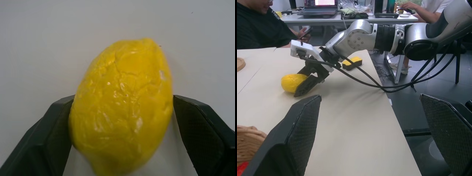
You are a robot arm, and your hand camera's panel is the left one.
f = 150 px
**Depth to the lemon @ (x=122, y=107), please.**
6.1 centimetres

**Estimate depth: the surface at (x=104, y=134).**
5.9 centimetres

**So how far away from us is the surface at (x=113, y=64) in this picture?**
6.8 centimetres

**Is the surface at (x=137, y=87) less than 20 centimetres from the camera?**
Yes

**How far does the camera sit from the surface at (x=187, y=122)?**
7.7 centimetres

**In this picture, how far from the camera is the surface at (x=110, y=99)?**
6.2 centimetres

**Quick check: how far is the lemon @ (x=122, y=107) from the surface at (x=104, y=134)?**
1.4 centimetres

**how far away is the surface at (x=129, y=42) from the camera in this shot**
7.7 centimetres

